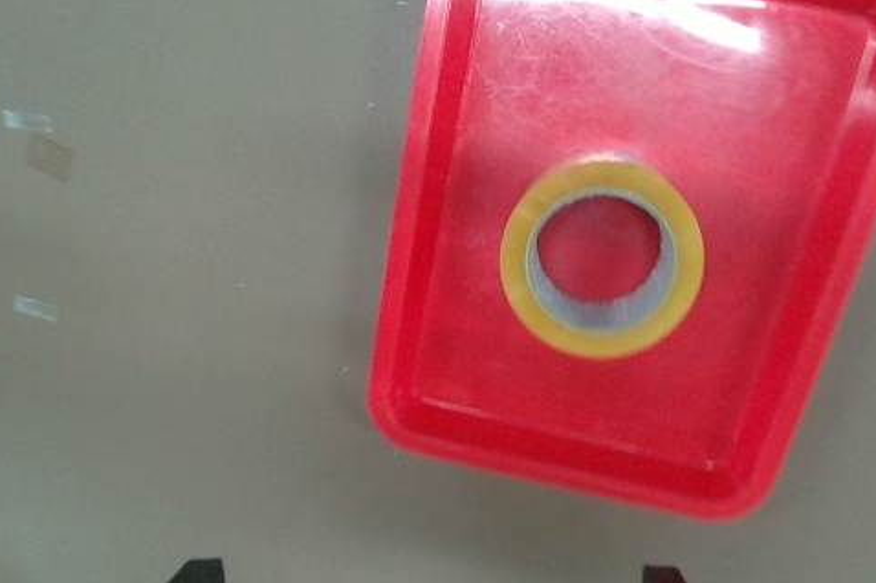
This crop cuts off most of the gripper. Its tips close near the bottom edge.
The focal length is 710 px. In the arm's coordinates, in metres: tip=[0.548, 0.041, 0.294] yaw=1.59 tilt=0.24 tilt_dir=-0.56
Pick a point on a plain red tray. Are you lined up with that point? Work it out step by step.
Plain red tray: pixel (761, 65)
Where the gripper would land: (521, 288)
Offset right in the picture ≈ 0.130 m
Offset up in the picture ≈ 0.121 m
Picture right, in the arm's axes = (cos(yaw), sin(yaw)) = (cos(1.59), sin(1.59)) = (-0.019, 1.000)
Picture up, in the arm's axes = (-sin(yaw), cos(yaw)) = (-1.000, -0.019)
Move = offset right · picture right + offset up · picture up = 0.130 · (-0.019, 1.000) + 0.121 · (-1.000, -0.019) = (-0.123, 0.128) m
Target = tip + move = (0.548, 0.041) + (-0.123, 0.128) = (0.425, 0.169) m
Length of the move = √((-0.123)² + 0.128²) = 0.178 m
Lined up (within 0.02 m)? 0.178 ≥ 0.02, so no
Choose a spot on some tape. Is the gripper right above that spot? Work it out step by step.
Tape: pixel (585, 329)
Where the gripper would land: (521, 288)
Offset right in the picture ≈ 0.037 m
Offset up in the picture ≈ -0.025 m
Picture right, in the arm's axes = (cos(yaw), sin(yaw)) = (cos(1.59), sin(1.59)) = (-0.019, 1.000)
Picture up, in the arm's axes = (-sin(yaw), cos(yaw)) = (-1.000, -0.019)
Move = offset right · picture right + offset up · picture up = 0.037 · (-0.019, 1.000) + (-0.025) · (-1.000, -0.019) = (0.024, 0.037) m
Target = tip + move = (0.548, 0.041) + (0.024, 0.037) = (0.572, 0.078) m
Length of the move = √(0.024² + 0.037²) = 0.044 m
Lined up (within 0.02 m)? 0.044 ≥ 0.02, so no
